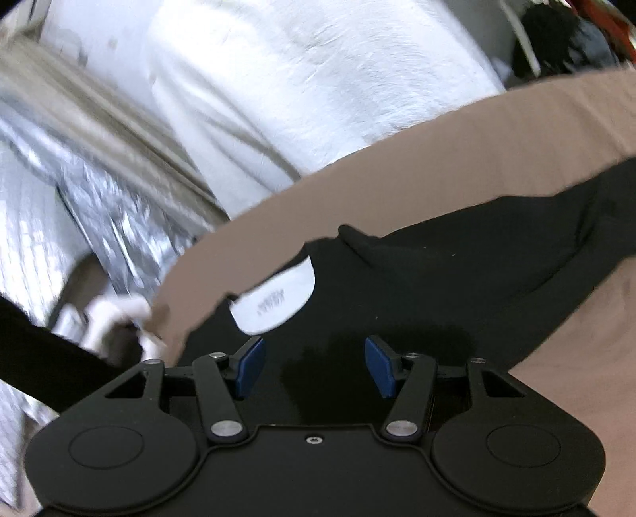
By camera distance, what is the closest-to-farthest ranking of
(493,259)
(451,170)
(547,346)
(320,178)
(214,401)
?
(214,401) < (547,346) < (493,259) < (451,170) < (320,178)

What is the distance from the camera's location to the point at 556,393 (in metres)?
0.121

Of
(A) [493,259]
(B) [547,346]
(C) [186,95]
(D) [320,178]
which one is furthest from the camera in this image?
(C) [186,95]

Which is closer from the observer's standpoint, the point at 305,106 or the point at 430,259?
the point at 430,259

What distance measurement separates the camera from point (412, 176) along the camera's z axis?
316 mm

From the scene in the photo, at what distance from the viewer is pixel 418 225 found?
0.270 meters

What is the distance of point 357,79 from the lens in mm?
493

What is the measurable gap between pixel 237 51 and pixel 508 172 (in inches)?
23.53

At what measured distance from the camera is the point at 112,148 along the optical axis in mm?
988

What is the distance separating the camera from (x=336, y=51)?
1.508 ft

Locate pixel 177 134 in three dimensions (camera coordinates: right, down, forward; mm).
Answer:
(-445, -467, 810)

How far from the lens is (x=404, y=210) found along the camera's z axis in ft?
0.966

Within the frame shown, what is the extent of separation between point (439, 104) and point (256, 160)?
500 mm

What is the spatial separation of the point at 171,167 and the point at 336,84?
3.148 ft

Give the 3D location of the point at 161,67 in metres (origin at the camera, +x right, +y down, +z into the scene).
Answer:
(-0.424, -0.589, 0.589)

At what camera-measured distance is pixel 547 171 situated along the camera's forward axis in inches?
7.49

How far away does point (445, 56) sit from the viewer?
0.403 meters

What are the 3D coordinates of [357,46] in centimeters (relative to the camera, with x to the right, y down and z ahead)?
(8.5, -44.9, 44.1)

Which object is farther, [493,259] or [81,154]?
[81,154]

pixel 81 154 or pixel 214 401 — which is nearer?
pixel 214 401

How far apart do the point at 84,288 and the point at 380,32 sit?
4.457 feet

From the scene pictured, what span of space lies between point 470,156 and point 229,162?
2.443 feet

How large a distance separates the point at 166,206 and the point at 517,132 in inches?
50.37
